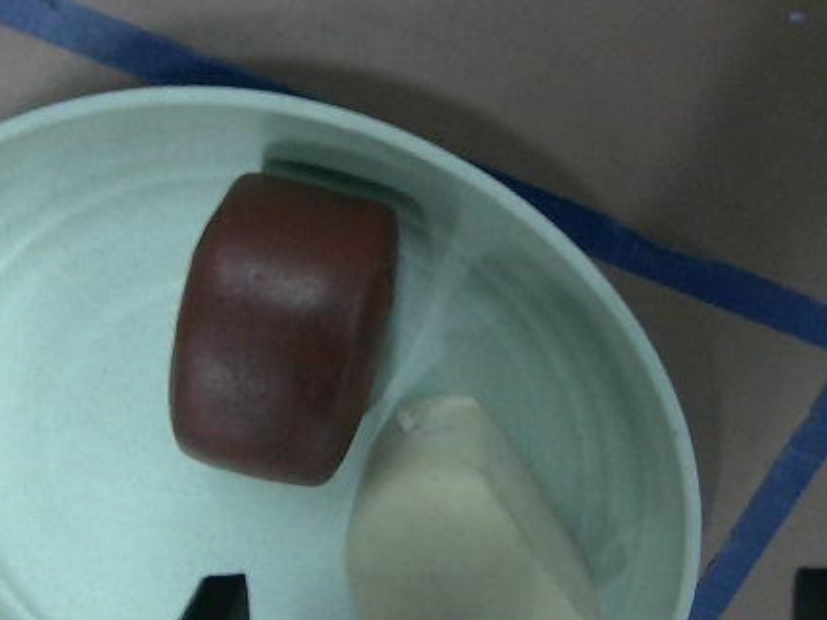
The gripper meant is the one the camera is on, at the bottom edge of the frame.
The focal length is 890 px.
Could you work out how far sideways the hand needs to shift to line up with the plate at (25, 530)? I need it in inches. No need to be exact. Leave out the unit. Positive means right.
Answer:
-5
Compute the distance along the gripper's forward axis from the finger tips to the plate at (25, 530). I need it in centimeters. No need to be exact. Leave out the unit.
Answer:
6
